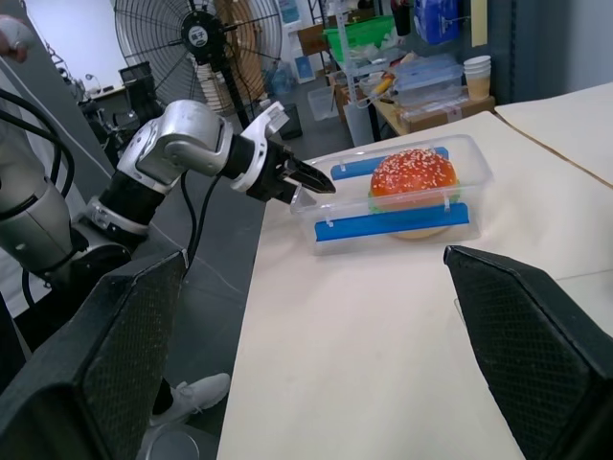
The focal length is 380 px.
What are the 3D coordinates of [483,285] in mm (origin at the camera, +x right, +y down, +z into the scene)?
(41, 13, 84)

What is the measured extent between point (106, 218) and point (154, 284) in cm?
36.1

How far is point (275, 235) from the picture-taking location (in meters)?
0.48

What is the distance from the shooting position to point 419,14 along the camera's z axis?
1065 millimetres

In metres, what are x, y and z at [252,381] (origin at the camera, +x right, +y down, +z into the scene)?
(-0.038, 0.122, 0.299)

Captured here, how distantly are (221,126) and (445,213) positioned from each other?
24.2 cm

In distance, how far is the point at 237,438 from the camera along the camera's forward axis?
262 mm

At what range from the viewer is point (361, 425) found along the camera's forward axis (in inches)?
9.61

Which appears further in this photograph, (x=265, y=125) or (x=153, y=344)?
(x=265, y=125)

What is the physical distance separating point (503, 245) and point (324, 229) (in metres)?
0.17

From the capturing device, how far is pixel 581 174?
0.40 m

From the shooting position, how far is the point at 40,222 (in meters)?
0.34

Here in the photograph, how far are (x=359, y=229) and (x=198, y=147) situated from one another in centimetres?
17.9

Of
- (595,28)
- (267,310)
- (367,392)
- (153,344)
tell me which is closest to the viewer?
(153,344)

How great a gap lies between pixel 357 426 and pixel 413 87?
3.307 feet

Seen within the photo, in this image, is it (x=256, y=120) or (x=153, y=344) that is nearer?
(x=153, y=344)

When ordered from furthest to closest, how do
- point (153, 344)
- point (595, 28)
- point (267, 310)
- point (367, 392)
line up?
point (595, 28), point (267, 310), point (367, 392), point (153, 344)

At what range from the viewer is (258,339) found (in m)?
0.34

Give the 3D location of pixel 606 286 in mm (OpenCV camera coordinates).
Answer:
(227, 44, 278)

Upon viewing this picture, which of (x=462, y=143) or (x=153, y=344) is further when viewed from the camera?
(x=462, y=143)

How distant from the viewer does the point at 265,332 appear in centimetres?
34.3

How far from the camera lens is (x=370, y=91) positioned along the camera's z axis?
1463 millimetres

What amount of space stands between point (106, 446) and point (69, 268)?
14.32 inches
